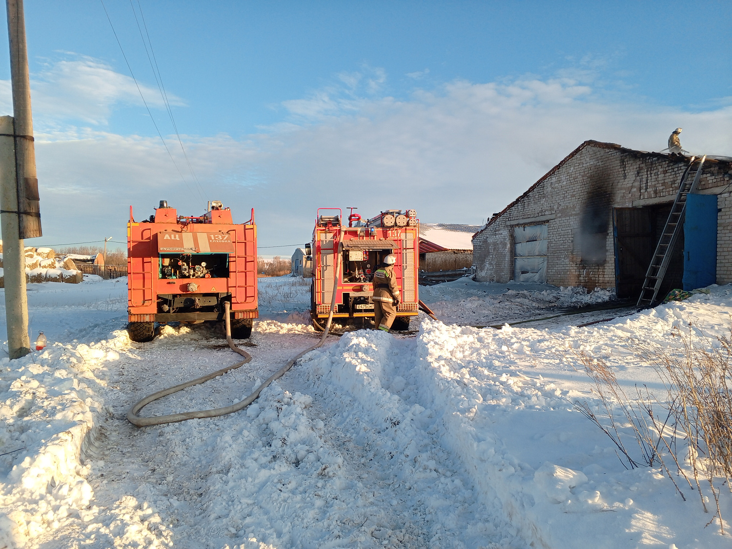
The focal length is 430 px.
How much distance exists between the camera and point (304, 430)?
168 inches

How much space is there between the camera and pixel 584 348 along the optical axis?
6371 millimetres

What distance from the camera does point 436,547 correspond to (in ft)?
9.39

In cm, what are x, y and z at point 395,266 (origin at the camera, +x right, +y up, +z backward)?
(72, 19, -1039)

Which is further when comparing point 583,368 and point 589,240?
point 589,240

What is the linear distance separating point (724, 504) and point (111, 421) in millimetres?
5467

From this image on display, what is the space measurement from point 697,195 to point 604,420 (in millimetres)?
10662

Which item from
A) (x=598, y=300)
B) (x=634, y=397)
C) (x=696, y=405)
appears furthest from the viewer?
(x=598, y=300)

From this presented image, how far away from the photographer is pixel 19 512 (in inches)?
107

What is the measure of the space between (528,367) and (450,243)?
116 ft

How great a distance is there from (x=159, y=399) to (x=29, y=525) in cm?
295

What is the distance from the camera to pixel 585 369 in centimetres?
506

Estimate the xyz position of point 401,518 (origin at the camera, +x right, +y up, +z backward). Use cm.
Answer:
(26, -180, -315)

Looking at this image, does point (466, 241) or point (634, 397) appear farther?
point (466, 241)

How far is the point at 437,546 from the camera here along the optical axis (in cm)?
287

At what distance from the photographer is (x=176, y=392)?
5.89 meters

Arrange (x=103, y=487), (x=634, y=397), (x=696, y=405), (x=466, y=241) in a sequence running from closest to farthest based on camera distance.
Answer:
1. (x=696, y=405)
2. (x=103, y=487)
3. (x=634, y=397)
4. (x=466, y=241)

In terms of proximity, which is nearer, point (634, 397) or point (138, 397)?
point (634, 397)

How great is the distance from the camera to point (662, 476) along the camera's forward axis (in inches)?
103

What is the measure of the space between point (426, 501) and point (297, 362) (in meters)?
4.44

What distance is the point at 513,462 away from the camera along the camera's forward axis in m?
3.16

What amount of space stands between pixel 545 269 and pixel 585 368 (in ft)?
46.0

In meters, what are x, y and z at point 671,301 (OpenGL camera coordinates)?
(6.66, -0.60, -9.30)
